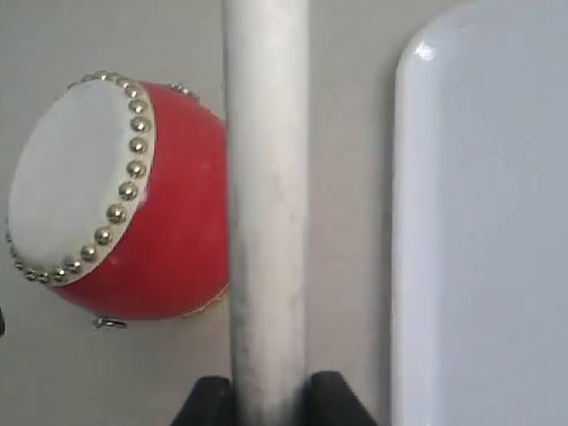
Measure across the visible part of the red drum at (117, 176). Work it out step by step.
True size ≈ 12.6 cm
Edges: (117, 74), (117, 320)
Size in pixels = 320 - 74 = 246 px
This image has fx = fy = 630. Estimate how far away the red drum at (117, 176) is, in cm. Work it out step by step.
Distance from the camera = focal length * true size / size in pixels = 630 * 12.6 / 246 = 32.3 cm
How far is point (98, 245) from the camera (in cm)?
28.9
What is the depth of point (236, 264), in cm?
10.1
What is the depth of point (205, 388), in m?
0.110
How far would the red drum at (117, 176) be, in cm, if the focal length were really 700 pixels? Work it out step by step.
Distance from the camera = focal length * true size / size in pixels = 700 * 12.6 / 246 = 35.9 cm
